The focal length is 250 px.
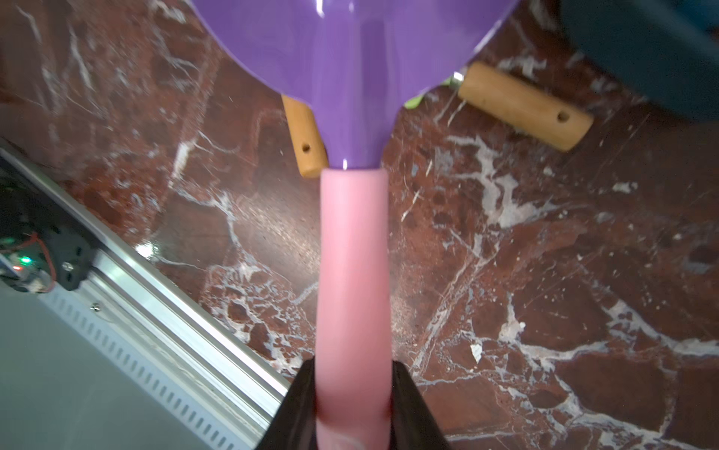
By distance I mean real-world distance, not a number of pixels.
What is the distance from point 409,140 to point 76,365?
457mm

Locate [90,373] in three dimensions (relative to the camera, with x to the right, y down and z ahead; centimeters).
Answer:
(-32.0, 16.7, 30.9)

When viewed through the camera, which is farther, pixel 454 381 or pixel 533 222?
pixel 454 381

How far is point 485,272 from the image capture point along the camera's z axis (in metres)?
0.211

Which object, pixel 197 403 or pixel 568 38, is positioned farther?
pixel 197 403

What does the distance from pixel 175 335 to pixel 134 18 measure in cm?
29.1

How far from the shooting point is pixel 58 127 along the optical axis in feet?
0.860

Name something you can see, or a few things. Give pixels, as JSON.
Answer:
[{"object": "purple shovel", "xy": [350, 50]}]

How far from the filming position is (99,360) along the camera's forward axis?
302 mm

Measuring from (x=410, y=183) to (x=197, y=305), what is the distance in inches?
9.70

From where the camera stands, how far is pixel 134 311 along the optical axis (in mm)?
283

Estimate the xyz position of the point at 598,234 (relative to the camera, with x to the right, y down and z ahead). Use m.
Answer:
(0.188, 0.005, 0.192)

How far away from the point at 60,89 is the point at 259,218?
24.0 cm

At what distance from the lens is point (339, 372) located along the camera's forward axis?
66mm

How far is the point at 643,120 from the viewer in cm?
17.5

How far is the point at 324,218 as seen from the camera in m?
0.064

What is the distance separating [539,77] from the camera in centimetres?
18.2

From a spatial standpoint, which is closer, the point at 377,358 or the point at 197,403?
the point at 377,358
